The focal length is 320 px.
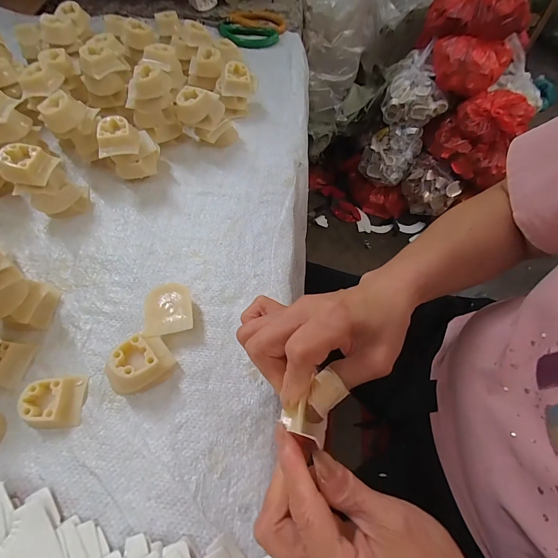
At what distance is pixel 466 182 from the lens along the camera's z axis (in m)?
1.077

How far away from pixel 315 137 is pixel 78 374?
101.0 cm

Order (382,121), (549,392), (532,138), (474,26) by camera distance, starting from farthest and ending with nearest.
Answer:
(382,121) → (474,26) → (532,138) → (549,392)

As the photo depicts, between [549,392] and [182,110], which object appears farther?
[182,110]

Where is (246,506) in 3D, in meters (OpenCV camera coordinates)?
(-0.023, 0.158, 0.219)

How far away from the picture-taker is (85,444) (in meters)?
0.237

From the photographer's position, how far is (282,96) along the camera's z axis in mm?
436

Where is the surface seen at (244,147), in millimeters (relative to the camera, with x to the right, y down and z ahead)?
(-43, -163, 391)

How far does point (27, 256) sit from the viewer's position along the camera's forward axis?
0.316 meters

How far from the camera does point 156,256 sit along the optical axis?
0.318 m

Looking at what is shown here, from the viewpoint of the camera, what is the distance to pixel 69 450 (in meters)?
0.235

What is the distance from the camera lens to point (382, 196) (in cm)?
122.4

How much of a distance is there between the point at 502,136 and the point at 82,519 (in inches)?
50.55

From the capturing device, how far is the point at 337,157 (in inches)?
49.34

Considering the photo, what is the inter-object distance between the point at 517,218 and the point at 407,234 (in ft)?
3.301

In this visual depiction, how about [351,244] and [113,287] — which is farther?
[351,244]

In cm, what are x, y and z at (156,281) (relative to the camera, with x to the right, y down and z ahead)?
(-11.8, 0.2, 30.4)

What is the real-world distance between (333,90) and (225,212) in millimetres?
893

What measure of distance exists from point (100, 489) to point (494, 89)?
141.4 cm

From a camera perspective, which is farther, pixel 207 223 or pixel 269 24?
pixel 269 24

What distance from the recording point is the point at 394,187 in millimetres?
1186

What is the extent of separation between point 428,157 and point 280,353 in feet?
3.870

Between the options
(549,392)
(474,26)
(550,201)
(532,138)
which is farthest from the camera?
(474,26)
